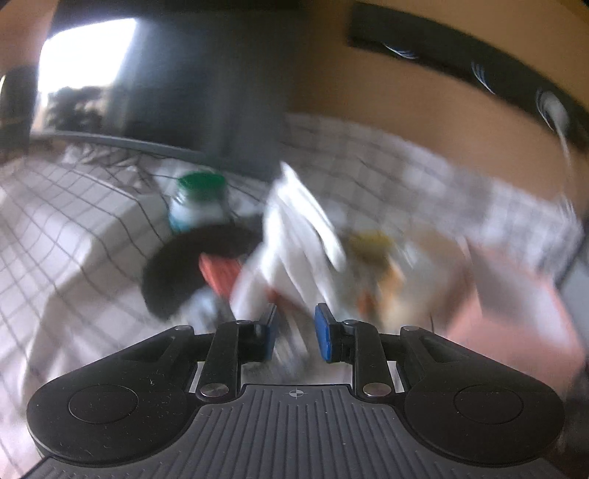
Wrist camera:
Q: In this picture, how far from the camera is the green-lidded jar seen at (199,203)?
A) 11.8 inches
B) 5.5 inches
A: A
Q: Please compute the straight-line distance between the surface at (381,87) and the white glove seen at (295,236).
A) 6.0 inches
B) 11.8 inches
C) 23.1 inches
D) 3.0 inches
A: B
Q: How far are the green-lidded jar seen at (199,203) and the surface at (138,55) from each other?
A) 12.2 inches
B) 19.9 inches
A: A
